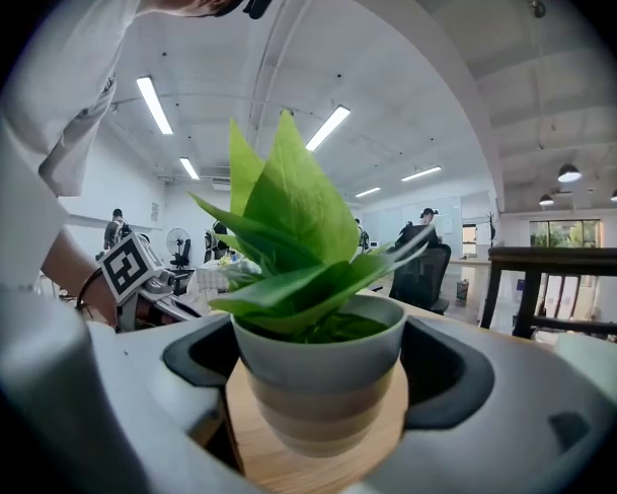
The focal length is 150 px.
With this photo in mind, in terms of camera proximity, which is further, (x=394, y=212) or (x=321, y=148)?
(x=394, y=212)

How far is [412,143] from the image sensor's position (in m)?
3.133

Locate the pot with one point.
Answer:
(319,368)

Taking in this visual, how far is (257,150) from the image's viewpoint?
3.712 m

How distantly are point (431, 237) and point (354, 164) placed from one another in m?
4.630

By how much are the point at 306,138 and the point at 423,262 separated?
3.827 metres

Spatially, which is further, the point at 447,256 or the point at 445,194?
the point at 445,194

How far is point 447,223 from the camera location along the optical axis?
3588mm

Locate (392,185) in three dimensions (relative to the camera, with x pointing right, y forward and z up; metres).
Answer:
(3.265, 5.197, 2.422)

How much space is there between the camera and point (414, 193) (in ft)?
14.741

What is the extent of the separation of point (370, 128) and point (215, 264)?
4134 mm

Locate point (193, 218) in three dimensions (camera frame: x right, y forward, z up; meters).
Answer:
(-3.868, 4.437, 0.919)

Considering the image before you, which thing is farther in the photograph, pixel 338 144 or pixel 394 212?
pixel 394 212

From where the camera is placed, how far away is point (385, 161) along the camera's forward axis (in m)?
4.310

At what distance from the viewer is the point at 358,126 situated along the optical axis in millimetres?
2845

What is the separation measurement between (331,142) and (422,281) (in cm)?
395.7

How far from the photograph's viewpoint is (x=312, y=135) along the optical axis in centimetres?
325.5

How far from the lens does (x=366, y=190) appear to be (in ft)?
18.627
